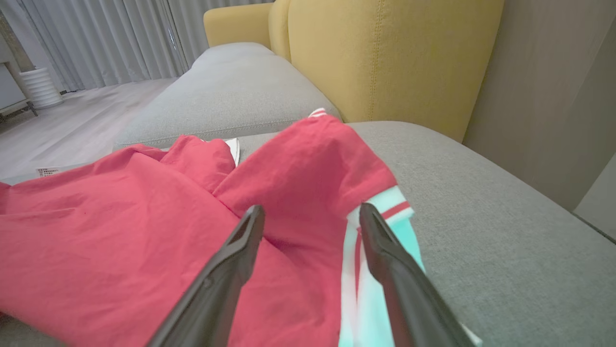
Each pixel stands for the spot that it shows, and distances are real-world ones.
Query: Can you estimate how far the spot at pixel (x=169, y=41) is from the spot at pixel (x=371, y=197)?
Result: It's about 376.0 cm.
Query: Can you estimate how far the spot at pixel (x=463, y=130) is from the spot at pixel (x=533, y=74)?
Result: It's about 18.3 cm.
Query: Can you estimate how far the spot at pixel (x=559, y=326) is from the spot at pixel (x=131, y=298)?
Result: It's about 26.2 cm.
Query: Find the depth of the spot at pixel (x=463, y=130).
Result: Looks like 61.4 cm.
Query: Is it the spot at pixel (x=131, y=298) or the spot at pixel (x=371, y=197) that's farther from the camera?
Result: I'd go with the spot at pixel (x=131, y=298).
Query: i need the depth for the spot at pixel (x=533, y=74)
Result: 45.2 cm from the camera.
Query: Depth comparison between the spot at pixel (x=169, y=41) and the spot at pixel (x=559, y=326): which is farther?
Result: It would be the spot at pixel (x=169, y=41).
